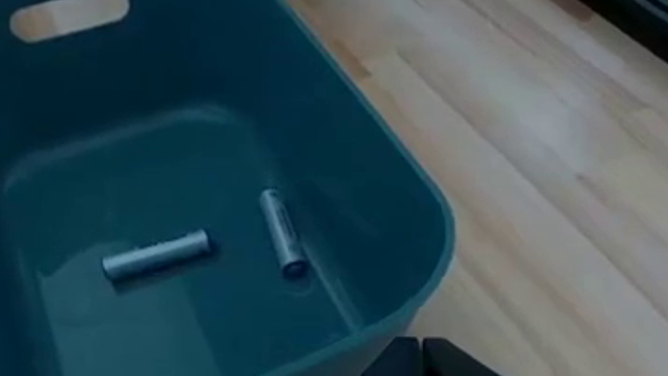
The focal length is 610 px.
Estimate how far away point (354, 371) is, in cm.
16.1
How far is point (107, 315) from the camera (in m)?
0.235
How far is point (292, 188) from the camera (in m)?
0.269
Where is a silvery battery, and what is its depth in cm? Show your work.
Pixel: (154, 257)
Opposite edges: (105, 271), (209, 241)
Span in the image = sqrt((209 - 105)**2 + (271 - 241)**2) = 108 px
True span ~ 4.2 cm
Depth = focal length * true span / span in the image = 610 * 4.2 / 108 = 23.7 cm
